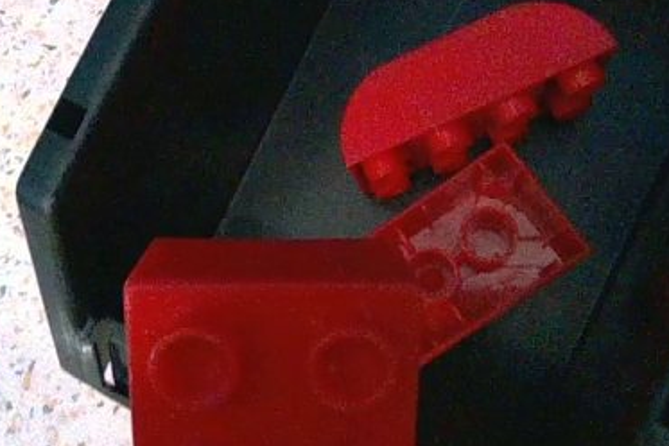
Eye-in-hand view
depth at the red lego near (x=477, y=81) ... 15.4 cm
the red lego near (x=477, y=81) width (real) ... 2.7 cm
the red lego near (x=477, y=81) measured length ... 6.1 cm
